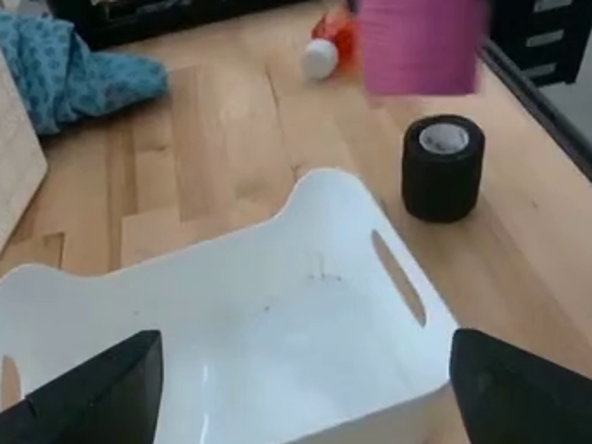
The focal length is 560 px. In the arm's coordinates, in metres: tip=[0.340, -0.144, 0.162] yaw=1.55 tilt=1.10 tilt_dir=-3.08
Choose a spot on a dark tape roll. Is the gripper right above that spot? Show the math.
Dark tape roll: at (444, 166)
Where the gripper would land: below the picture
Error right in the picture ~ 0.081 m
Error up in the picture ~ 0.203 m
Picture right, in the arm's axes = (cos(yaw), sin(yaw)) = (cos(1.55), sin(1.55)) = (0.021, 1.000)
Picture up, in the arm's axes = (-sin(yaw), cos(yaw)) = (-1.000, 0.021)
Move = error right * picture right + error up * picture up = 0.081 * (0.021, 1.000) + 0.203 * (-1.000, 0.021) = (-0.201, 0.085) m
Goal = tip + move = (0.340, -0.144) + (-0.201, 0.085) = (0.139, -0.059) m
Length of the move = sqrt((-0.201)**2 + 0.085**2) = 0.218 m
Lined up (within 0.02 m)? 0.218 >= 0.02, so no
